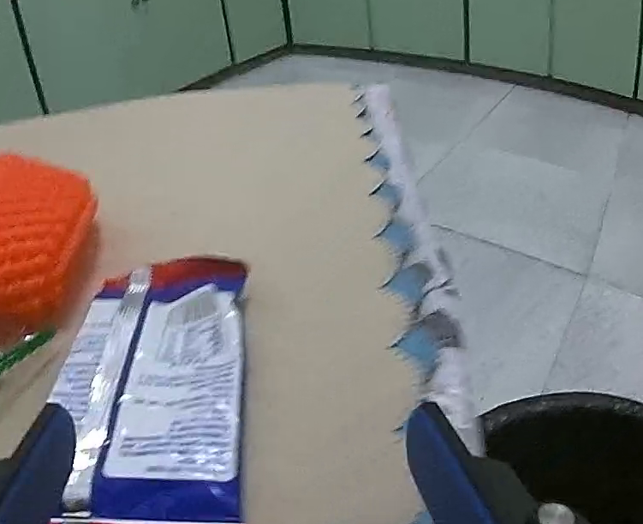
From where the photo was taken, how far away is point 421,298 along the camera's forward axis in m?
0.209

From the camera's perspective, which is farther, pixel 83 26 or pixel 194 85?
pixel 194 85

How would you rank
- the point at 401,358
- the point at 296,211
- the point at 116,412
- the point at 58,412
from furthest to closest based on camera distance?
1. the point at 296,211
2. the point at 401,358
3. the point at 116,412
4. the point at 58,412

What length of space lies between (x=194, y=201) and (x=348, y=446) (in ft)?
0.597

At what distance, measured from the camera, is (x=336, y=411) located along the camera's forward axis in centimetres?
16.9

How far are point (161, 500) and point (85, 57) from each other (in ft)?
5.932

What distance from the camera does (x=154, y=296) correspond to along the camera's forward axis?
214 millimetres

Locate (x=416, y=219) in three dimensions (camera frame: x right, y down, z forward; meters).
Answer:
(0.047, -0.021, 0.254)

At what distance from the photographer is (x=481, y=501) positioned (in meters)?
0.080

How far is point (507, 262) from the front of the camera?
3.416 ft

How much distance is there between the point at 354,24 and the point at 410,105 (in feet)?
2.270

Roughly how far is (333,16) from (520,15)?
34.66 inches

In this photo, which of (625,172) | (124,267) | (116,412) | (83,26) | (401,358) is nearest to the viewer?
(116,412)

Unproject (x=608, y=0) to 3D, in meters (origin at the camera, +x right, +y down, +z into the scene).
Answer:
(1.074, -0.932, 1.520)

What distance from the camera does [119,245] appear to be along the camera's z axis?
261mm

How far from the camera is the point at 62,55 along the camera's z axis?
1507 mm

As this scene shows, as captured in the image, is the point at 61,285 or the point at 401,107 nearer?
the point at 61,285

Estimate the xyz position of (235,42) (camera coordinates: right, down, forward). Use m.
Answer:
(-0.354, -0.972, 2.154)

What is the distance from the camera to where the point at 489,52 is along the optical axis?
1.934 metres

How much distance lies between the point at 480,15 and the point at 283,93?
1.796 meters

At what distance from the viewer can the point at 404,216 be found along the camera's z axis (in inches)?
10.10

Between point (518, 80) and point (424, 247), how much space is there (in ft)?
6.511

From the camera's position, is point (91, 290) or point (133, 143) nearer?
point (91, 290)
